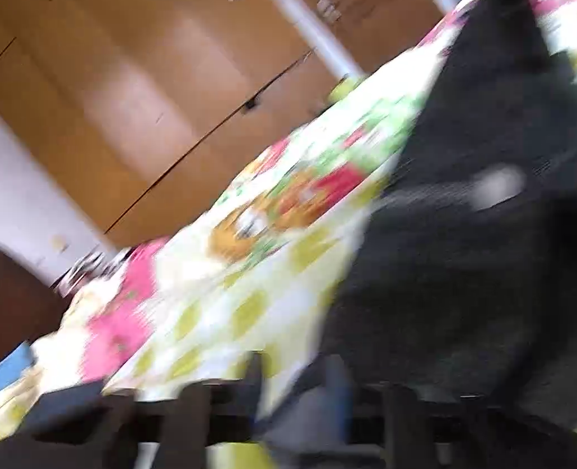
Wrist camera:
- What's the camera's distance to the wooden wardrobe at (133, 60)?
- 2.0 m
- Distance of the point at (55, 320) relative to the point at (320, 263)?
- 1.2 m
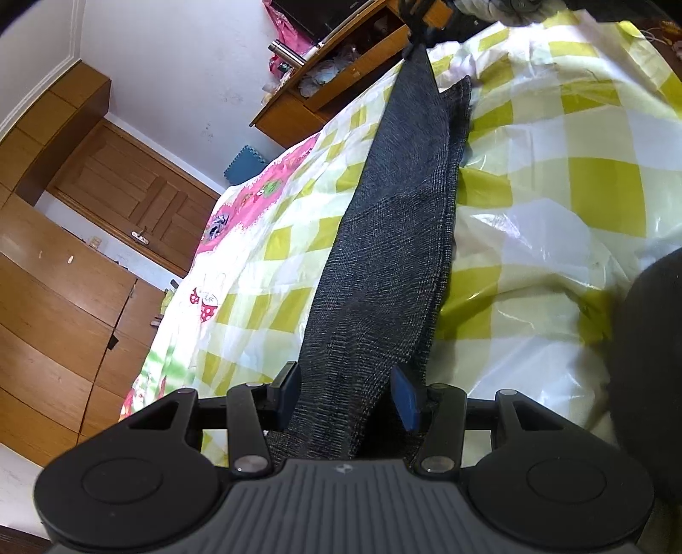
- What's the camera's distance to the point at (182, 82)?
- 1.6 m
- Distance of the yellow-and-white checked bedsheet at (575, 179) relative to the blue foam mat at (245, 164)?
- 2.5 m
